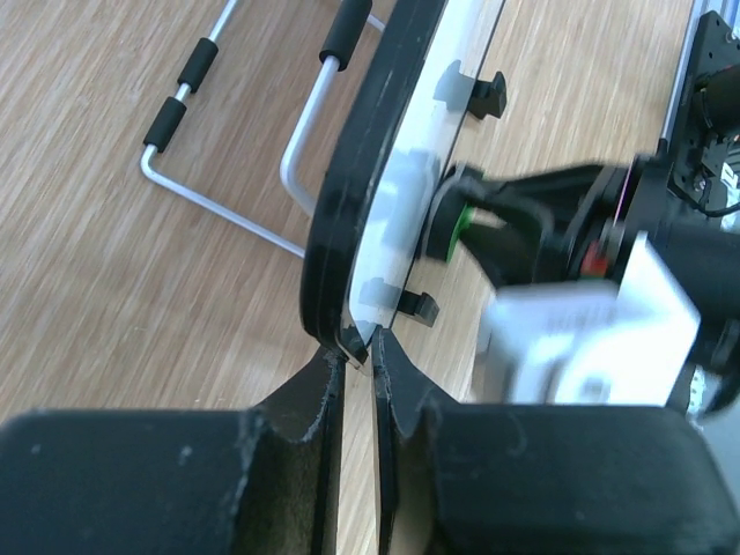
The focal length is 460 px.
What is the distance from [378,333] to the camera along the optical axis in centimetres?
13.5

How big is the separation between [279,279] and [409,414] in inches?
7.10

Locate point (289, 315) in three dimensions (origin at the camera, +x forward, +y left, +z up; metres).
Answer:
(0.248, 0.044, -0.019)

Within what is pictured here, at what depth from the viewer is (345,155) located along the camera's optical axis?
0.086 metres

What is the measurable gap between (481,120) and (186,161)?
0.200m

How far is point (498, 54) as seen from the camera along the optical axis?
329 millimetres

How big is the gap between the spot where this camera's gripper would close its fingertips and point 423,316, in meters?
0.119

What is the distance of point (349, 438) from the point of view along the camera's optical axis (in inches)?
10.24

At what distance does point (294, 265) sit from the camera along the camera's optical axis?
0.821 feet

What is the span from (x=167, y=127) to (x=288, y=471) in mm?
221

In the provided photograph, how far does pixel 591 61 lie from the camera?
0.376 m

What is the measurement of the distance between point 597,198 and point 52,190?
0.773ft

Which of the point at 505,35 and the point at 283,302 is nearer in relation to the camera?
the point at 283,302

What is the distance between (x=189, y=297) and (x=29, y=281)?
6.6 centimetres

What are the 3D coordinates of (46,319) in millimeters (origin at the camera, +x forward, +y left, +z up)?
(198, 143, -18)

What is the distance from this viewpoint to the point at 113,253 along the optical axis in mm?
211

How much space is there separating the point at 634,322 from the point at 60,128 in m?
0.240

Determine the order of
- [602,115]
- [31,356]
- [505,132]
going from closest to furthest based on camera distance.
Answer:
[31,356], [505,132], [602,115]

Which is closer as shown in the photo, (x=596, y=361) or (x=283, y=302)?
(x=596, y=361)

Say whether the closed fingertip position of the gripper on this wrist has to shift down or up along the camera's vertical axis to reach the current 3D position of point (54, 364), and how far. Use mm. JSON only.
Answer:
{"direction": "down", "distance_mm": 19}

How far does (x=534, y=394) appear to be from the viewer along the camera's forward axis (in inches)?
4.39

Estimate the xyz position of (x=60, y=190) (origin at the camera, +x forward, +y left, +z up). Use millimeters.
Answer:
(203, 140, 41)

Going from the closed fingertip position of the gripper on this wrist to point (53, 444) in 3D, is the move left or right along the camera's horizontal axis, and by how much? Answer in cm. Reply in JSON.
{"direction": "left", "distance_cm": 2.0}

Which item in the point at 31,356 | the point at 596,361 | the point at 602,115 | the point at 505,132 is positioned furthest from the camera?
the point at 602,115

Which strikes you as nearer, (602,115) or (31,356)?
(31,356)

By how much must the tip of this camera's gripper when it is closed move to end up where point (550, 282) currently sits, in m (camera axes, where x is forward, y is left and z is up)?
(0.013, -0.068, 0.017)

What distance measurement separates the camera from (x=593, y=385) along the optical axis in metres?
0.109
